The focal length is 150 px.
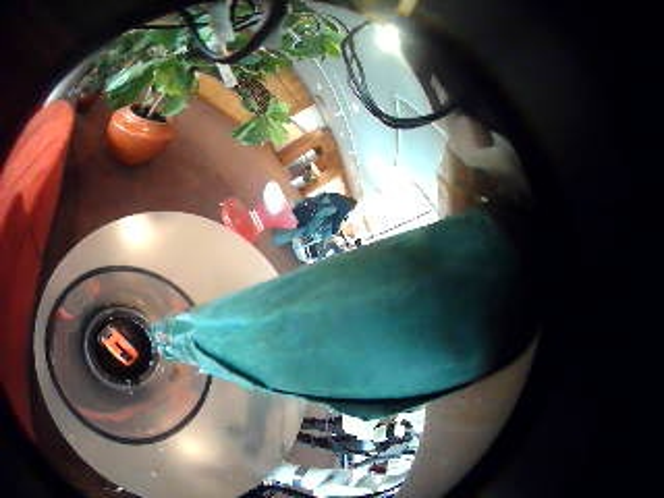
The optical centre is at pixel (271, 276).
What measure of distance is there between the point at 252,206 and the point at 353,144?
506.4cm

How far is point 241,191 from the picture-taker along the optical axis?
2348 mm

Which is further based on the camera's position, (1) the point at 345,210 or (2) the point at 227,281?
(1) the point at 345,210

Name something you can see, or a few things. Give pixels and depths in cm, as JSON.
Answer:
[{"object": "round desk", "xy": [229, 260], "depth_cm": 51.0}]

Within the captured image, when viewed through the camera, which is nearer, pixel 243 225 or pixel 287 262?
pixel 243 225

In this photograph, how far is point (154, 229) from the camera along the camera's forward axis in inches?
13.10

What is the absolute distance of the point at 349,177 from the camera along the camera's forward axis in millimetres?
4630

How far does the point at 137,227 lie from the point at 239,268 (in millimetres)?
335

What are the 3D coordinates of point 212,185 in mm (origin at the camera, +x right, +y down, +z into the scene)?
(-750, -1210, 1814)

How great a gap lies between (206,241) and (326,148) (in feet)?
22.35

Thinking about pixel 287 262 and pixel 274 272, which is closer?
pixel 274 272

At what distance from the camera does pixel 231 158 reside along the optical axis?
2.55m

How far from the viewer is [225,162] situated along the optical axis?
2.29 metres

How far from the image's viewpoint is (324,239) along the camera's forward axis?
2.72m

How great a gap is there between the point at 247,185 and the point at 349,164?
447.1cm

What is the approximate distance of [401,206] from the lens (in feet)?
11.27

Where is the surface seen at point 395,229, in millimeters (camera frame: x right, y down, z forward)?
(3309, -1239, 3258)

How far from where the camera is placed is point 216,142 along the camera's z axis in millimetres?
2369
